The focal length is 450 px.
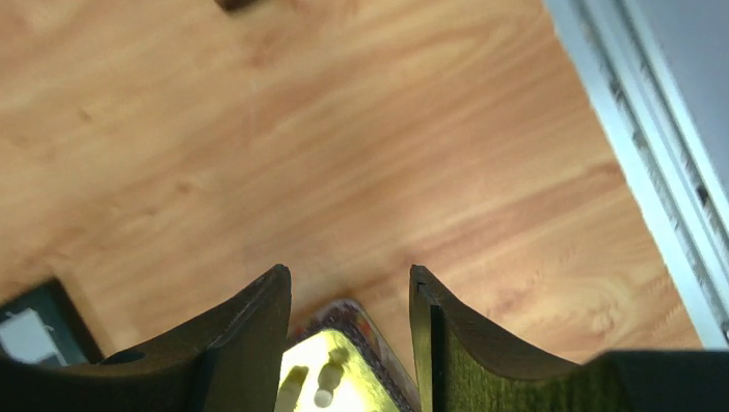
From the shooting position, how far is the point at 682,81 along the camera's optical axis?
289mm

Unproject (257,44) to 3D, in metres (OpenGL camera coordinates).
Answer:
(-0.070, 0.105, -0.291)

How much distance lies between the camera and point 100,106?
0.302 m

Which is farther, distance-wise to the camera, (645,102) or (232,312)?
(645,102)

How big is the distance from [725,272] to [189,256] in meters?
0.366

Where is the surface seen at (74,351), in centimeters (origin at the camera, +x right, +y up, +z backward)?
(-19.9, -10.0, -30.2)

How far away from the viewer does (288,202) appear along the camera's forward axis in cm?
29.8

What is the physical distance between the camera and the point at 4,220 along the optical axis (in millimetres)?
314

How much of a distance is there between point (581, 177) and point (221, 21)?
0.252 metres

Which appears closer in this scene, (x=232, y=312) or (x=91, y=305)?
(x=232, y=312)

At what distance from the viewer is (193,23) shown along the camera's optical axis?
293 mm

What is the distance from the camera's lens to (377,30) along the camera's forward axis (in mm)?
285

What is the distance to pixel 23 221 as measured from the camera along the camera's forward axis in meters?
0.313

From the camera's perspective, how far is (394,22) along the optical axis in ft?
0.932

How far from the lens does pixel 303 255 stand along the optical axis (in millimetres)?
300

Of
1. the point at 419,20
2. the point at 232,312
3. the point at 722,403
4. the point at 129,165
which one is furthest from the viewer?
the point at 129,165

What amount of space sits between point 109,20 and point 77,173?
0.106 metres

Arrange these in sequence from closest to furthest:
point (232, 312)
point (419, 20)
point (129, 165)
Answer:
point (232, 312), point (419, 20), point (129, 165)

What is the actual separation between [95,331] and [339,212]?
19.6 centimetres

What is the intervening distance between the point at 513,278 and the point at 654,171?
0.120m

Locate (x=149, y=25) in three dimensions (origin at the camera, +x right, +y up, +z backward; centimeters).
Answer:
(-14.2, 11.9, -29.6)

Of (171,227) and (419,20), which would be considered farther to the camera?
(171,227)

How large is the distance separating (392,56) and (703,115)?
20.9 cm
